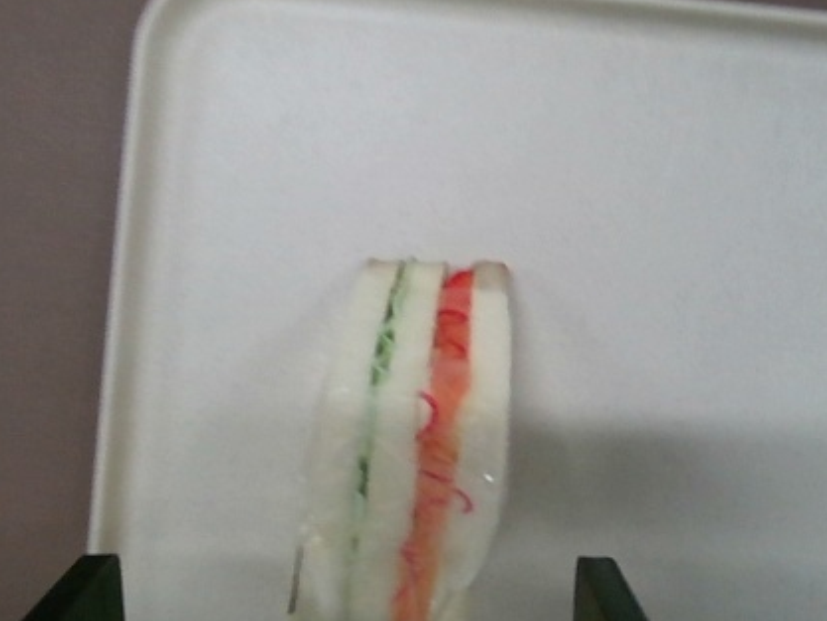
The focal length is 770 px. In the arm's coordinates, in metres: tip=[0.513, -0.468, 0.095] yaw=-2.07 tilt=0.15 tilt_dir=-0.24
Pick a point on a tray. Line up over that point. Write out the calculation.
Tray: pixel (760, 217)
Spot straight below the gripper: (371, 514)
Offset right in the picture ≈ 0.123 m
Offset up in the picture ≈ 0.082 m
Picture right, in the arm's axes = (cos(yaw), sin(yaw)) = (cos(-2.07), sin(-2.07)) = (-0.479, -0.878)
Picture up, in the arm's axes = (-sin(yaw), cos(yaw)) = (0.878, -0.479)
Move = offset right * picture right + offset up * picture up = 0.123 * (-0.479, -0.878) + 0.082 * (0.878, -0.479) = (0.013, -0.147) m
Target = tip + move = (0.513, -0.468) + (0.013, -0.147) = (0.526, -0.615) m
Length of the move = sqrt(0.013^2 + (-0.147)^2) = 0.148 m
Lined up already (within 0.02 m)? 0.148 >= 0.02, so no
